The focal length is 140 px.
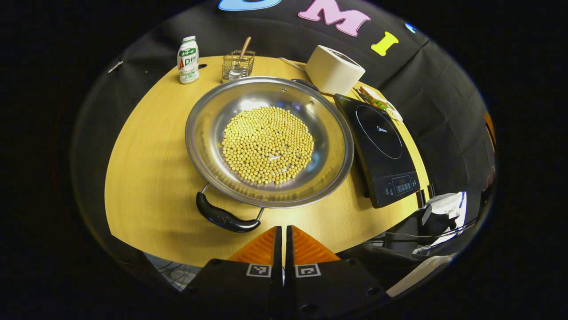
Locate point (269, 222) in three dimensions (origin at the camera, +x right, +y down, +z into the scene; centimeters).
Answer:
(-2.8, 10.7, 21.3)

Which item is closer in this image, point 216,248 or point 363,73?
point 216,248

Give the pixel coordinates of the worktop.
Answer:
[147,169]

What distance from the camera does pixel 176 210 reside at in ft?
0.564

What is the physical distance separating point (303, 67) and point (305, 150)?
55.9cm

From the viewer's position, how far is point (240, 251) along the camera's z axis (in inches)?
3.42

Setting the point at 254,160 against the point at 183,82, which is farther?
the point at 183,82

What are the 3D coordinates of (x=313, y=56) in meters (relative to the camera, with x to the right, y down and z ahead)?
(0.107, -0.480, 0.408)

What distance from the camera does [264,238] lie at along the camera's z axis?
110 millimetres

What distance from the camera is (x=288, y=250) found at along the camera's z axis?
0.092 meters

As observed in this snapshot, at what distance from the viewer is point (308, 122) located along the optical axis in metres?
0.290

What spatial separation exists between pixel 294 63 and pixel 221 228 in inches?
30.29

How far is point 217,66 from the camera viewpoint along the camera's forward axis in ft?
1.229

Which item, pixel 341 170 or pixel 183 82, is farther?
pixel 183 82

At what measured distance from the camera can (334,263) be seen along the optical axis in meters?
0.063

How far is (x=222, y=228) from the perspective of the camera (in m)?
0.186

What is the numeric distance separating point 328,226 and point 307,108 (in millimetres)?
273

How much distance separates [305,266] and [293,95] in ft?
1.035

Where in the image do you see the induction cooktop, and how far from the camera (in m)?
[381,146], 0.297 m
